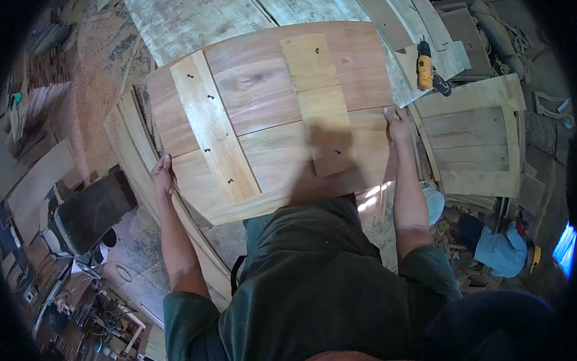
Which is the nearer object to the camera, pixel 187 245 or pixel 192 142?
pixel 187 245

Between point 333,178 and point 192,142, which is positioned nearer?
point 192,142

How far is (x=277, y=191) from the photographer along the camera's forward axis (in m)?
0.58

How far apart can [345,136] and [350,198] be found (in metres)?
0.23

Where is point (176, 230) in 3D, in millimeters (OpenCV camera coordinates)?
(-286, 126, 425)

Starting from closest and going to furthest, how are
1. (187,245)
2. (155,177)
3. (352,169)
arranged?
(187,245)
(155,177)
(352,169)

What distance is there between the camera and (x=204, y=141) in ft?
1.62

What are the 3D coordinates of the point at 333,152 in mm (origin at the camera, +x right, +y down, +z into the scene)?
(128, -80, 539)

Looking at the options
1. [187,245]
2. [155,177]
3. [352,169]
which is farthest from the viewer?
[352,169]

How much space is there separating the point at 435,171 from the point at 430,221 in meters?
0.44

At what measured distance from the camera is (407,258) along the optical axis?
310 millimetres

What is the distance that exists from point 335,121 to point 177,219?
0.51 metres

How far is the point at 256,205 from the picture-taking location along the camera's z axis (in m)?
0.58

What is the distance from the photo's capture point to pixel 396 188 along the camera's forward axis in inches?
17.87

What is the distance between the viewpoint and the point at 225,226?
1.53 metres

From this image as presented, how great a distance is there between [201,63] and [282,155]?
1.165 ft

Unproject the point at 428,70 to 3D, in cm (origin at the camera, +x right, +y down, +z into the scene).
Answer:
(45.8, -36.1, 43.3)

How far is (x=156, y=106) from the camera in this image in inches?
18.29

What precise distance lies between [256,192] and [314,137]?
22.6 cm

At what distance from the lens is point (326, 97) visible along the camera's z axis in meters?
0.48

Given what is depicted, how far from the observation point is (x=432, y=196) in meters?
1.27

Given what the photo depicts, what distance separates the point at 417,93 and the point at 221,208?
77.0cm
